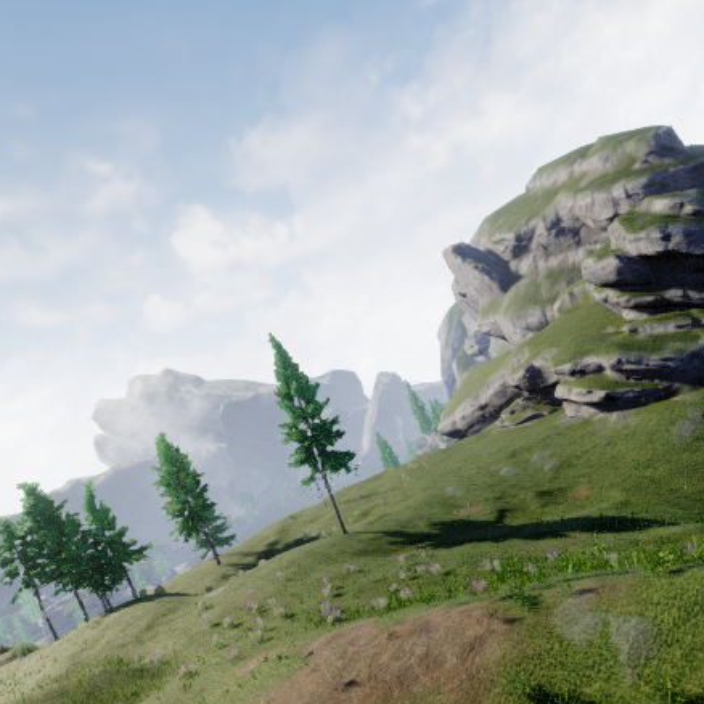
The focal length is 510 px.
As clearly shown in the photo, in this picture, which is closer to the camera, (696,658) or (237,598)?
(696,658)

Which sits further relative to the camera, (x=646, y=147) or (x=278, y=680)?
(x=646, y=147)

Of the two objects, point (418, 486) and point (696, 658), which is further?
point (418, 486)

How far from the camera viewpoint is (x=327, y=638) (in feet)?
53.6

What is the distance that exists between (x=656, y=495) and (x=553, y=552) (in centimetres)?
1196

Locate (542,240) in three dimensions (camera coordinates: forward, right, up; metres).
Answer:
(75.87, 27.53, 15.65)

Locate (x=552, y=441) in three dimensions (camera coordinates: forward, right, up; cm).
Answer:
(4241, 1690, -766)

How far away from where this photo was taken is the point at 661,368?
40063 millimetres

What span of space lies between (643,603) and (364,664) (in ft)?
24.3

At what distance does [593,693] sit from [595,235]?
7062 cm

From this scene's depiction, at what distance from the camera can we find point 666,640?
990 centimetres

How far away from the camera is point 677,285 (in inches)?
1726

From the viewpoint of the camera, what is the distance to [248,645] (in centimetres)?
2031

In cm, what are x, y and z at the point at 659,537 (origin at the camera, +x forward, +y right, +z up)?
(2176, 1369, -828)

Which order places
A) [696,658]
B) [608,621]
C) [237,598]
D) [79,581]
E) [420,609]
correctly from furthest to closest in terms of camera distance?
1. [79,581]
2. [237,598]
3. [420,609]
4. [608,621]
5. [696,658]

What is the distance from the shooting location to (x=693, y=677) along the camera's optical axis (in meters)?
8.97

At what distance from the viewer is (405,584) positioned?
891 inches

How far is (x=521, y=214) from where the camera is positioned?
270 feet

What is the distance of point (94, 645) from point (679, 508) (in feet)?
113

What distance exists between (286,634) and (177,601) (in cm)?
1754

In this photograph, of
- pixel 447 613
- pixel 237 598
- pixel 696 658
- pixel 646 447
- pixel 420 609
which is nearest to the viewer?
pixel 696 658

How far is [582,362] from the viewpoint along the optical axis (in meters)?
44.9

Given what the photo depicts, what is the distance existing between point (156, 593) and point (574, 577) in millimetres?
33352
